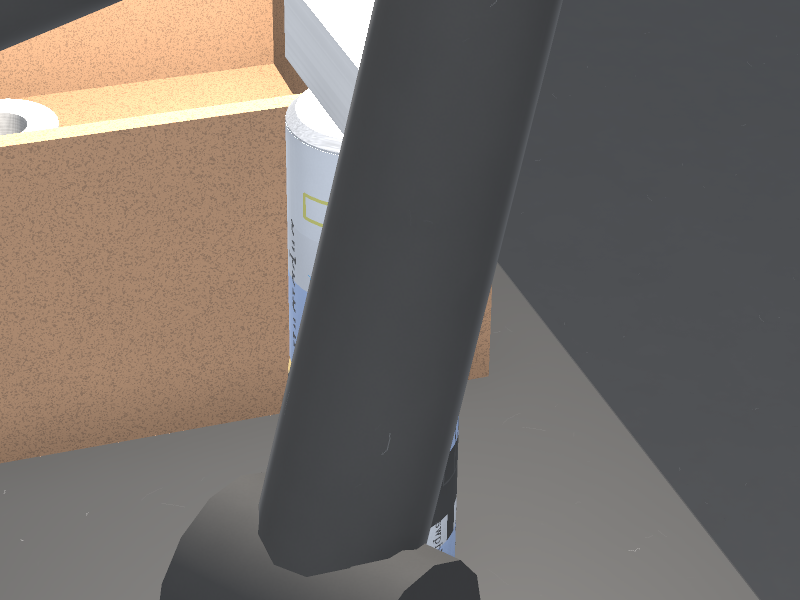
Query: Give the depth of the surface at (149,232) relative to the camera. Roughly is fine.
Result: About 106 cm
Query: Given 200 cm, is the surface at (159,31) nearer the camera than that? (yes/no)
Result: Yes
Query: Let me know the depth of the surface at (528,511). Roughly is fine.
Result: About 107 cm
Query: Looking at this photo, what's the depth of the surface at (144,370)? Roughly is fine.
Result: About 110 cm
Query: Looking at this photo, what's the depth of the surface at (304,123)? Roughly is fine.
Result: About 90 cm
